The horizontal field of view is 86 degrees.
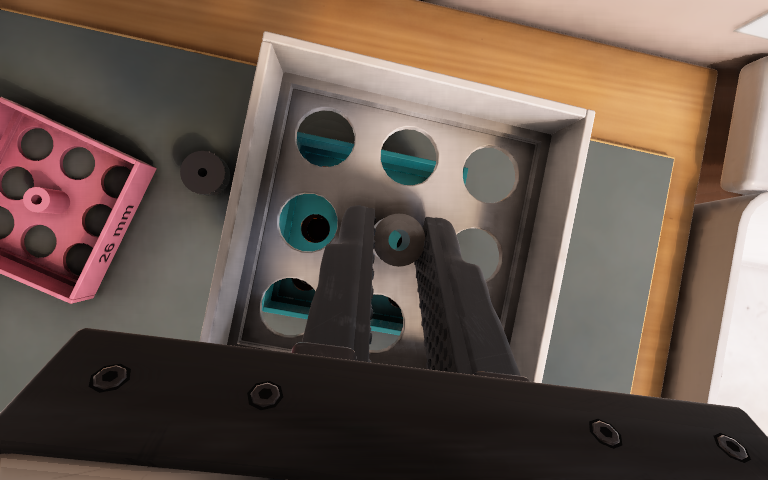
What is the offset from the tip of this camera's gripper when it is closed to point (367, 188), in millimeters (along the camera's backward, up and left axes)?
(-7, 18, 11)

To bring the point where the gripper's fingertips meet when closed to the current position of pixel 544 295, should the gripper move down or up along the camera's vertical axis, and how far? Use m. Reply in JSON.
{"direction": "down", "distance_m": 0.021}

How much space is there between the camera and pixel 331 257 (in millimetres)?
113

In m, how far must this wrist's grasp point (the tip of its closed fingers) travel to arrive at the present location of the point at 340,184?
0.030

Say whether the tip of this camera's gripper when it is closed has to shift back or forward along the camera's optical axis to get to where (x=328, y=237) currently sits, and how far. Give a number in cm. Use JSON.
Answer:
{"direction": "forward", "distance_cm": 12.7}

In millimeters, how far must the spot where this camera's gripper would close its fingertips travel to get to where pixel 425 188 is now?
24

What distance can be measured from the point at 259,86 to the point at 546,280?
0.376ft

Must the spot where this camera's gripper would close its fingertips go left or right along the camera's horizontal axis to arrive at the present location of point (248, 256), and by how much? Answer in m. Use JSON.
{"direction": "left", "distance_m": 0.054}

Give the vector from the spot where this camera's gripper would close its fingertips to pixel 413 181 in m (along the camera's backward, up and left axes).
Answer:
(-0.132, 0.039, -0.016)

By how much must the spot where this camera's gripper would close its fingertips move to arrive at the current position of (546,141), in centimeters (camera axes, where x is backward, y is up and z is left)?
(-0.8, 3.7, -5.9)

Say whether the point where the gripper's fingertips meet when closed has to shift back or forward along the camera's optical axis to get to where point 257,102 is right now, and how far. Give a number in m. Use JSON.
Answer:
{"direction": "back", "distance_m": 0.024}

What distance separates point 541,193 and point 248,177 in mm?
109

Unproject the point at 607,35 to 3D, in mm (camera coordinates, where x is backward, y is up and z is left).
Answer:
(-359, 179, -196)

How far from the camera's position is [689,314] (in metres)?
0.369

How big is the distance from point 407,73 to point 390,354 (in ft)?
0.338

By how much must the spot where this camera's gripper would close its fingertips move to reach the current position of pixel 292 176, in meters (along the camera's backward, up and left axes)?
(-0.005, 0.023, 0.039)

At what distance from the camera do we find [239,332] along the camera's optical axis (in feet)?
0.496

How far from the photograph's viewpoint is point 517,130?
0.159 m

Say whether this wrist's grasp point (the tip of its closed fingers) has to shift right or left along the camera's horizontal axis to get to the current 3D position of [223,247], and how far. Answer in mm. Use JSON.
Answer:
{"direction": "left", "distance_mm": 54}

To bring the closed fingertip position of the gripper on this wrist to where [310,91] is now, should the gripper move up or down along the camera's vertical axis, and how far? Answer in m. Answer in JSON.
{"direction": "up", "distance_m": 0.055}
